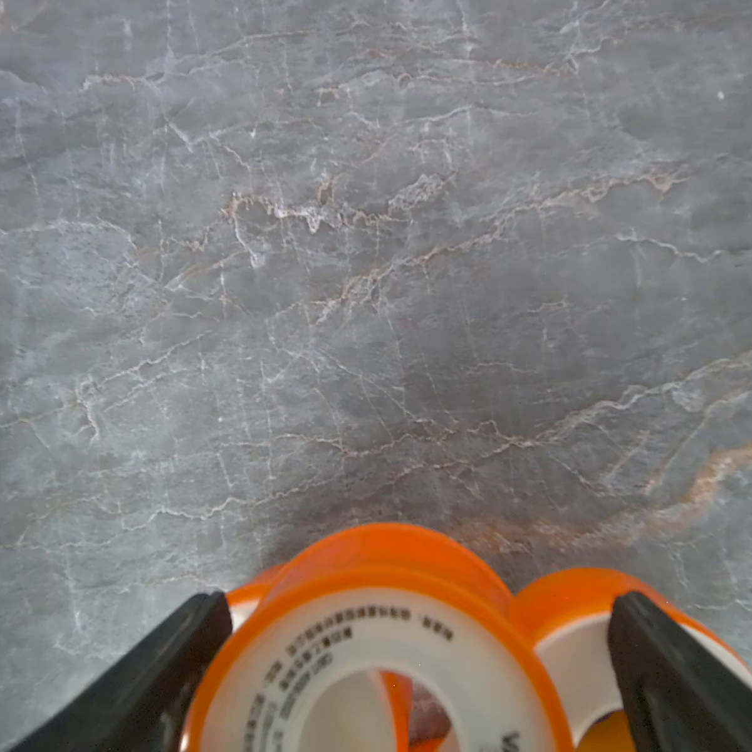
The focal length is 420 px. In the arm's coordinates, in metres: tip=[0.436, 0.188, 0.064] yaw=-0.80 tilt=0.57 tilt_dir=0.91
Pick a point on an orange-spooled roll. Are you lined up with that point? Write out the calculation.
Orange-spooled roll: at (370, 644)
Going straight down, the gripper lands at: (420, 614)
Gap right in the picture ≈ -0.007 m
Gap up in the picture ≈ 0.003 m
Picture right, in the arm's axes = (cos(yaw), sin(yaw)) = (cos(-0.80), sin(-0.80)) = (0.697, -0.717)
Picture up, in the arm's axes = (-sin(yaw), cos(yaw)) = (0.717, 0.697)
Move = gap right × picture right + gap up × picture up = -0.007 × (0.697, -0.717) + 0.003 × (0.717, 0.697) = (-0.003, 0.007) m
Goal = tip + move = (0.436, 0.188) + (-0.003, 0.007) = (0.433, 0.195) m
Distance to move = √((-0.003)² + 0.007²) = 0.008 m
Lined up (within 0.02 m)? 0.008 < 0.02, so yes
